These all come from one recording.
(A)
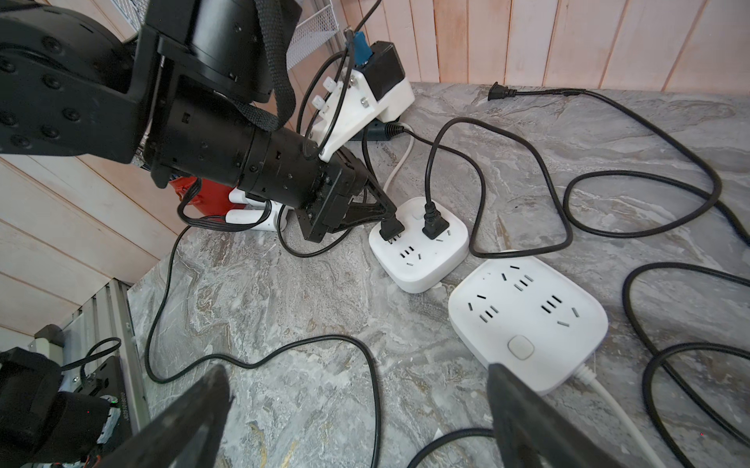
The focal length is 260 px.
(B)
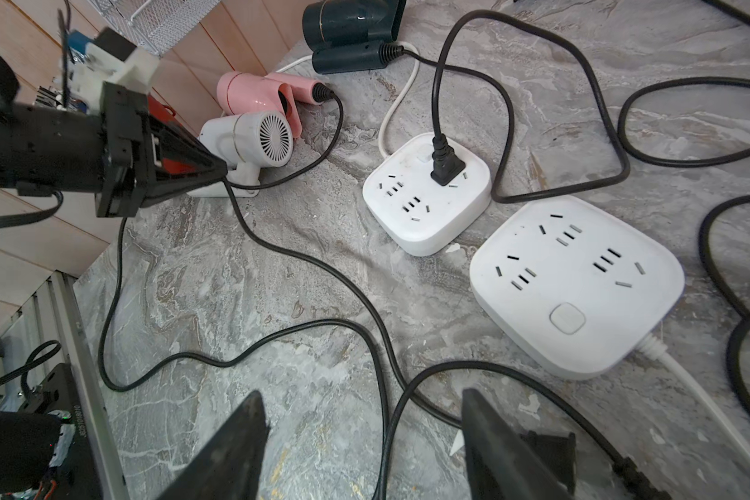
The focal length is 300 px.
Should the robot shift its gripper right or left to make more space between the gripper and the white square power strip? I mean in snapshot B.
left
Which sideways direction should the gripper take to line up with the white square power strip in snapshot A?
right
